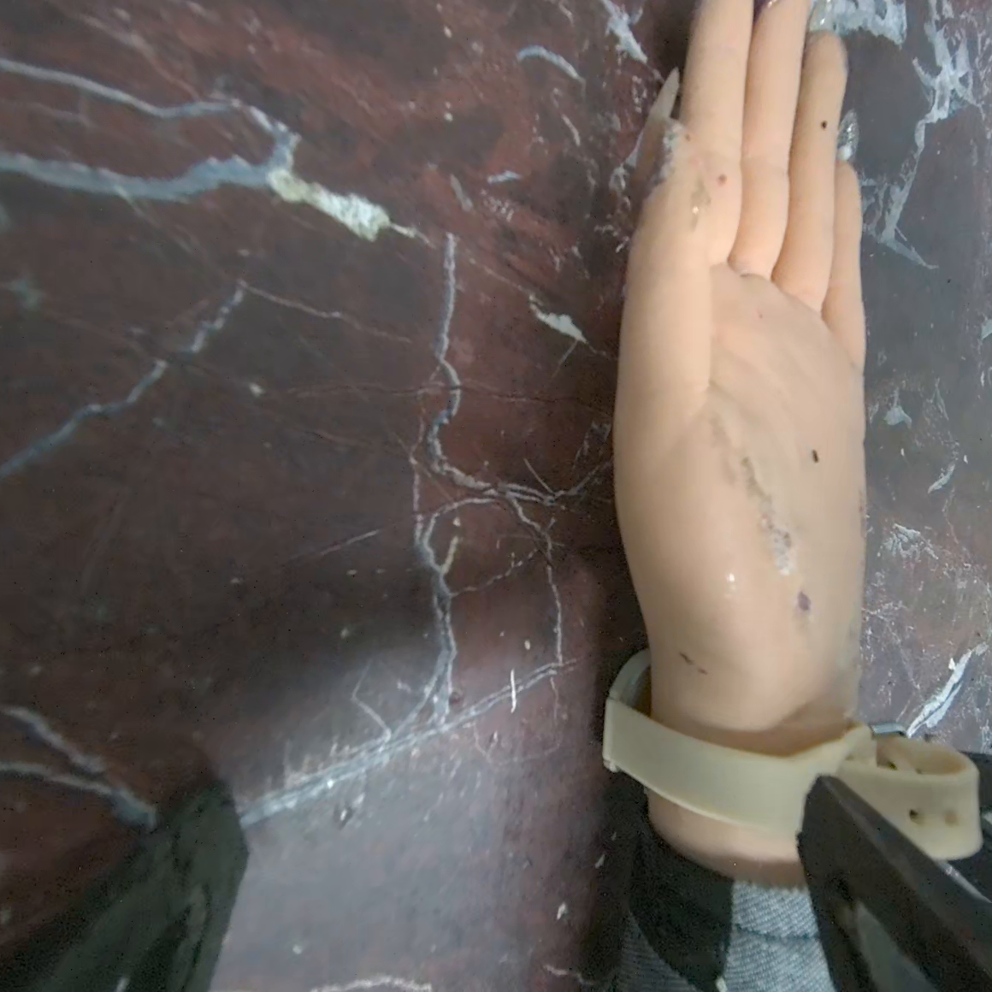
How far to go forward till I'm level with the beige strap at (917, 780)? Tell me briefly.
About 18 mm along the axis.
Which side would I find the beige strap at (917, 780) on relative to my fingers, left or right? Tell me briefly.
Right!
